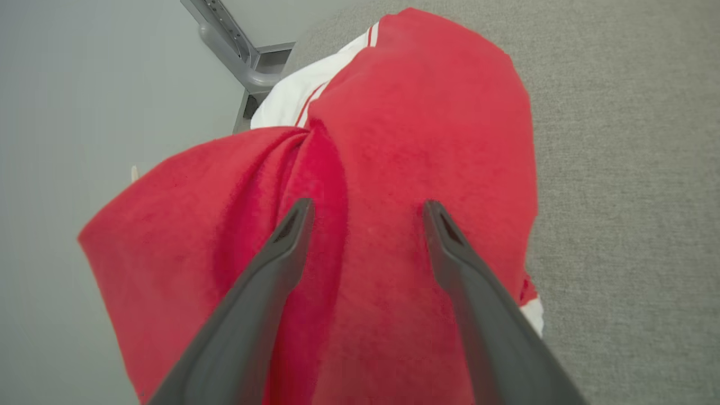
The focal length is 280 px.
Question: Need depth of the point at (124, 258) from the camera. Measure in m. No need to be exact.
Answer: Close to 0.10 meters.

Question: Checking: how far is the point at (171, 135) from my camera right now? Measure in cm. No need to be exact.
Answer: I'd estimate 48 centimeters.

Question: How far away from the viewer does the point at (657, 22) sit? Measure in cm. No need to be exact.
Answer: Approximately 18 centimeters.

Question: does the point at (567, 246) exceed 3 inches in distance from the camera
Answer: Yes.

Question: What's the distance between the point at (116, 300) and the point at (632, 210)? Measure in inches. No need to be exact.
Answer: About 10 inches, straight-line.

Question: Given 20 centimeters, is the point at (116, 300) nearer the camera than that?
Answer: Yes.

